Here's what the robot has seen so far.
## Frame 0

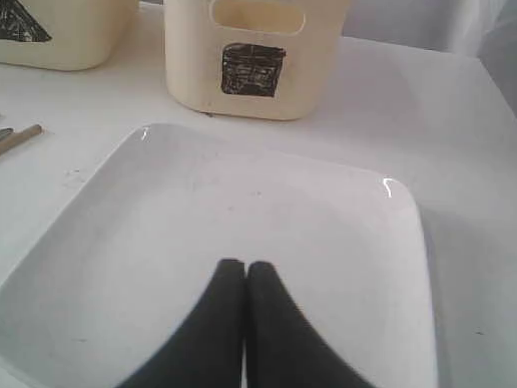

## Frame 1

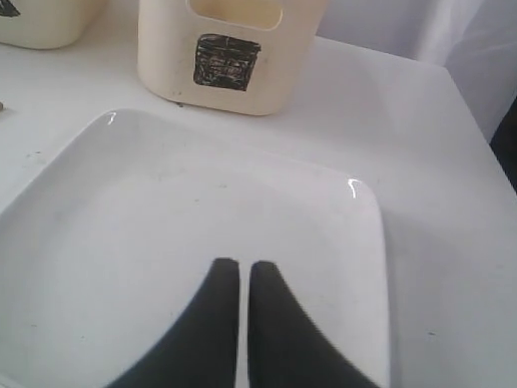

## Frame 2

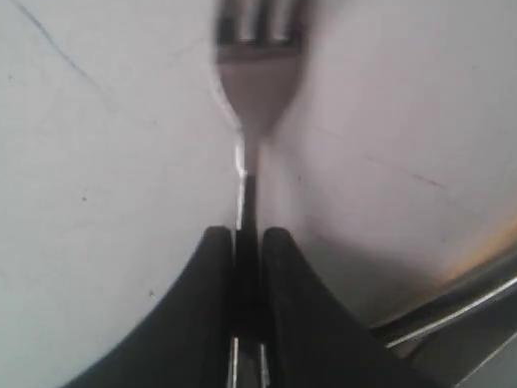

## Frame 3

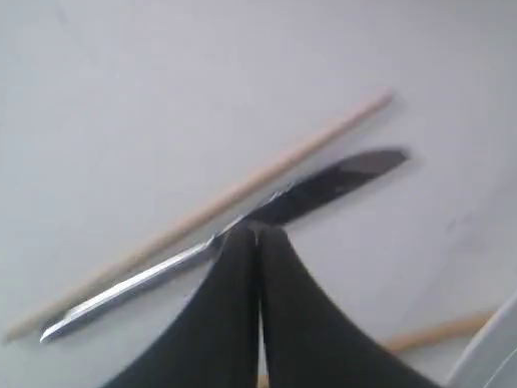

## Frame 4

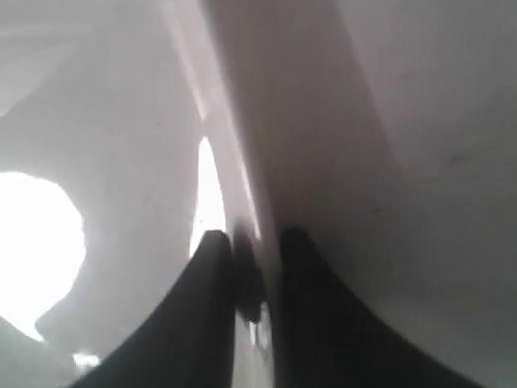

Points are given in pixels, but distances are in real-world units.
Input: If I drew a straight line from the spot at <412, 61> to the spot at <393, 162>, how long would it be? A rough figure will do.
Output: roughly 2 cm
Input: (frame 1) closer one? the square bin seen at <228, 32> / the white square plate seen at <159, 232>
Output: the white square plate
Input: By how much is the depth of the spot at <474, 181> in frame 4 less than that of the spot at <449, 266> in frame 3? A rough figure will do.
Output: 14 cm
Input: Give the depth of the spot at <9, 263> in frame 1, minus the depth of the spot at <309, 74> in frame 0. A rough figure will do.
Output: -15 cm
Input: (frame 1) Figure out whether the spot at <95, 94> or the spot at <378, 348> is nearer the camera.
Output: the spot at <378, 348>
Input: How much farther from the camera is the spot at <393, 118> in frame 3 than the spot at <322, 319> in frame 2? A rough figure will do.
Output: 16 cm
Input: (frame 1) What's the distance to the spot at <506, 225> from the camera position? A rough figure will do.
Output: roughly 45 cm
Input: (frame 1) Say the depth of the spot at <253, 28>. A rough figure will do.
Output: roughly 41 cm
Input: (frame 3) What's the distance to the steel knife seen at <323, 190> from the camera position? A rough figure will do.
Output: roughly 25 cm
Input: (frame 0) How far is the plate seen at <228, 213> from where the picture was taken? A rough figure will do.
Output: roughly 37 cm
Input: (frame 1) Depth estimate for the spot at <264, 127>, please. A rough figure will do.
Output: roughly 48 cm
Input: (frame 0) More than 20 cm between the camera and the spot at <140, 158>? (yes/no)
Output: yes
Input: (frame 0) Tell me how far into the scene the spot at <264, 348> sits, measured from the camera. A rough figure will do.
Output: roughly 8 cm
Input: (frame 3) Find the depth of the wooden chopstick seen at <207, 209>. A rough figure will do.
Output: roughly 25 cm
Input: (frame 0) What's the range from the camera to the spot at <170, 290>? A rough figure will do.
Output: roughly 32 cm
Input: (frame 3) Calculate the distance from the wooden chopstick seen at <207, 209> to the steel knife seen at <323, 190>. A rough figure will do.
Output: roughly 6 cm
